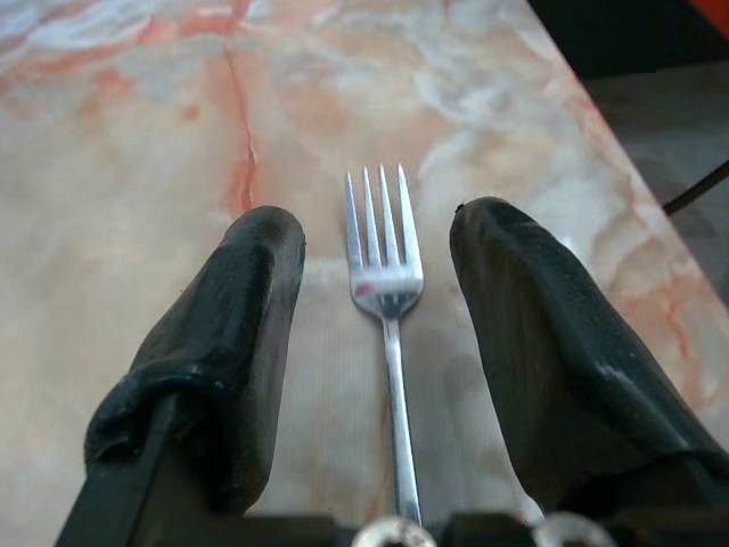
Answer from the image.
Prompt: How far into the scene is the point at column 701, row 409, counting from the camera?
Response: Around 4.1 in

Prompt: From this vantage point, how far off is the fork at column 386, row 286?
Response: Around 5.3 in

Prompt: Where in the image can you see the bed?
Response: Not in this picture

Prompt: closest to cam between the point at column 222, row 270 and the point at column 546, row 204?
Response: The point at column 222, row 270

